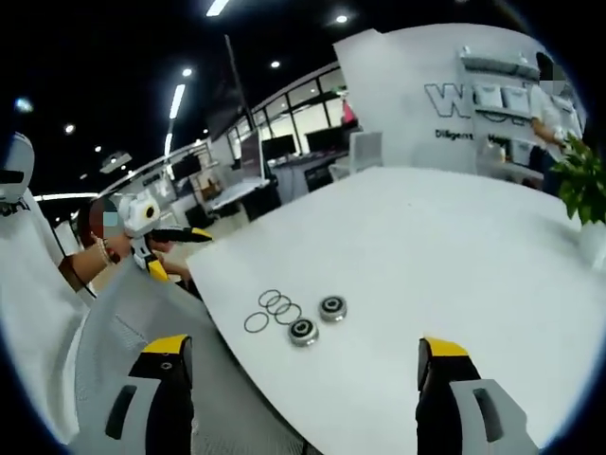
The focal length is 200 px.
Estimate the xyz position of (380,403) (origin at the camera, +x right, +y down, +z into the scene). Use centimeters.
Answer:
(8.0, 17.1, 15.1)

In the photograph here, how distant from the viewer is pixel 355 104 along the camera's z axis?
213.3cm

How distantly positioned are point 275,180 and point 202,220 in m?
3.385

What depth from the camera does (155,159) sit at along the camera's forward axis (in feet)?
14.201

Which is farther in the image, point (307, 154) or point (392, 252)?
point (307, 154)

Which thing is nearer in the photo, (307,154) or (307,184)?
(307,184)

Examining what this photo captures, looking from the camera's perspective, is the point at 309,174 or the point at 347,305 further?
the point at 309,174

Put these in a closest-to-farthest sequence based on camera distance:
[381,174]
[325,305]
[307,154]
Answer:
[325,305]
[381,174]
[307,154]

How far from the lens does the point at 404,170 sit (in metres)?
0.971

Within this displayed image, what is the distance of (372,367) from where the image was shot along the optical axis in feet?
0.637

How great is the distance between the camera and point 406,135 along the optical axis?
200.5 cm

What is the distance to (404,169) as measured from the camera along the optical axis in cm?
99.6

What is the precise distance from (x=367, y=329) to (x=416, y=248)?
216 millimetres

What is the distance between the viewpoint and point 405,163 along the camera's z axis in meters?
2.204

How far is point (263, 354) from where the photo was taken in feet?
0.808

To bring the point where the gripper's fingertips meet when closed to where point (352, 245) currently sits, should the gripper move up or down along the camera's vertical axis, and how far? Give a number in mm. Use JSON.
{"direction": "up", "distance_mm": 54}

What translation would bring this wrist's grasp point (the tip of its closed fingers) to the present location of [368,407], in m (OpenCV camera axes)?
(0.063, 0.113, 0.025)

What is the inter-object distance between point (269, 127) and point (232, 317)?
5136 mm

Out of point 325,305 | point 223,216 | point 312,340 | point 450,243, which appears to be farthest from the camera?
point 223,216

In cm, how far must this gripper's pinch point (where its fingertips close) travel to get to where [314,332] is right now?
13.2

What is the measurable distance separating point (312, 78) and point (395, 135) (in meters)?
2.216

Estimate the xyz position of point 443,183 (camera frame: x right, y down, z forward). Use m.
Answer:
(0.591, -0.252, 0.680)

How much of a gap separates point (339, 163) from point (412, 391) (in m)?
2.276

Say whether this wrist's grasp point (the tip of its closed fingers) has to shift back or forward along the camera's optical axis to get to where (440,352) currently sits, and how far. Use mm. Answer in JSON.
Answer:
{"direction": "back", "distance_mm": 52}

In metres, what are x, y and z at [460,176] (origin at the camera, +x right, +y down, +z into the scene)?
(0.761, -0.321, 0.723)

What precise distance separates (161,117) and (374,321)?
15.767ft

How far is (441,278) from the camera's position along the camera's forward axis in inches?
10.99
